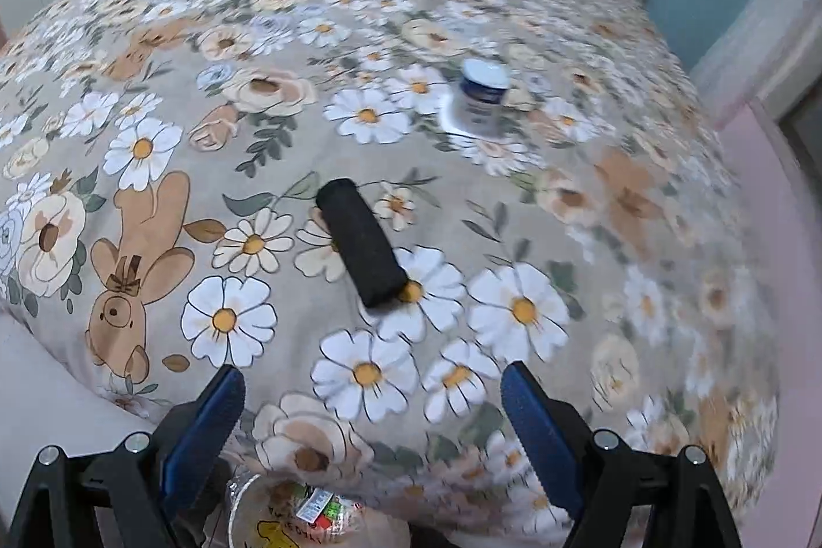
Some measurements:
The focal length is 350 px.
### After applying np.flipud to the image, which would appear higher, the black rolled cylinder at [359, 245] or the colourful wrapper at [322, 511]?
the colourful wrapper

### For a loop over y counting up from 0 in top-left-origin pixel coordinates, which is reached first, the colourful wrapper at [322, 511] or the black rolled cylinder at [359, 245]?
the black rolled cylinder

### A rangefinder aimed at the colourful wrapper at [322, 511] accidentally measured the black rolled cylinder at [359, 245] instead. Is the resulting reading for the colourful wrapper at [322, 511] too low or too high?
too low

